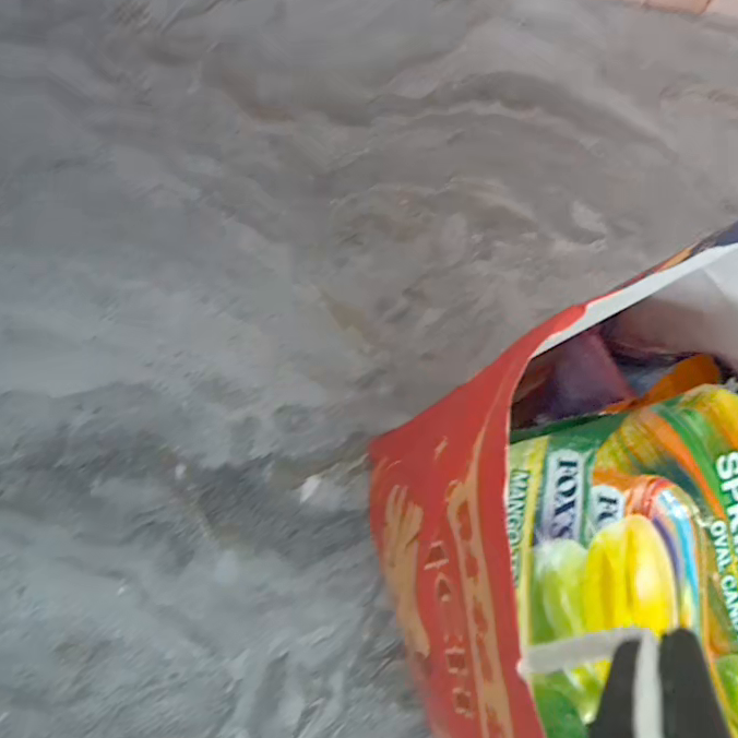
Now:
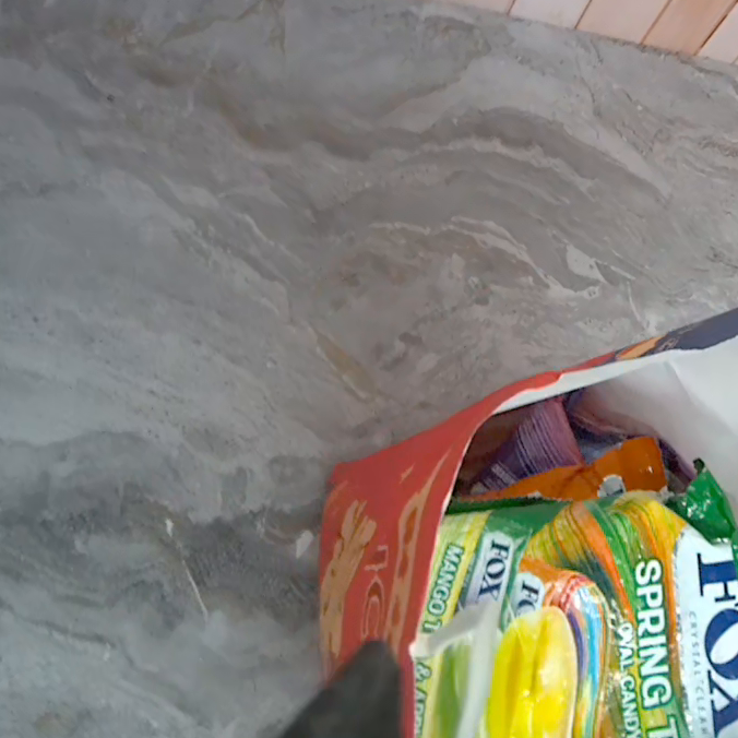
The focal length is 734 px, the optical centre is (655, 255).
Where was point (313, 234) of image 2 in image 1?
[316, 197]
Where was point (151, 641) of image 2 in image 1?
[164, 577]
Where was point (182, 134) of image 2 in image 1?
[189, 110]
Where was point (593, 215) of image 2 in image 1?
[598, 171]
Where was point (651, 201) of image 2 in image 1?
[659, 156]
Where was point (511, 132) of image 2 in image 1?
[512, 95]
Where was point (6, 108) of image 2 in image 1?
[24, 93]
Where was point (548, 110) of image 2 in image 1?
[550, 72]
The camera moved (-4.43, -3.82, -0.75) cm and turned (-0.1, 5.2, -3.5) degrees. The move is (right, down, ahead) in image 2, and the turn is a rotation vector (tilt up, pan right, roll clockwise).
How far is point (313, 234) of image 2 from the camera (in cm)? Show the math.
Match in image 1: (316, 197)
Lens distortion: small
With the camera's turn undone = (316, 197) rotated by (0.1, -5.2, 3.5) degrees = (236, 169)
Shift in x = 236 - 313 = -77 px
Pixels from centre = 236 - 655 = -419 px
Depth = (focal length · move right - pixels from centre · move ahead) / shift = (734 · (-4.43) - (-419) · (-0.75)) / (-77) = (-3251.62 - 314.25) / (-77) = -3565.87 / (-77) = 46.3 cm
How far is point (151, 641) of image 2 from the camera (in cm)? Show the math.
Match in image 1: (164, 577)
Lens distortion: small, but non-square pixels can throw off triangulation
Estimated depth ≈ 34.0 cm
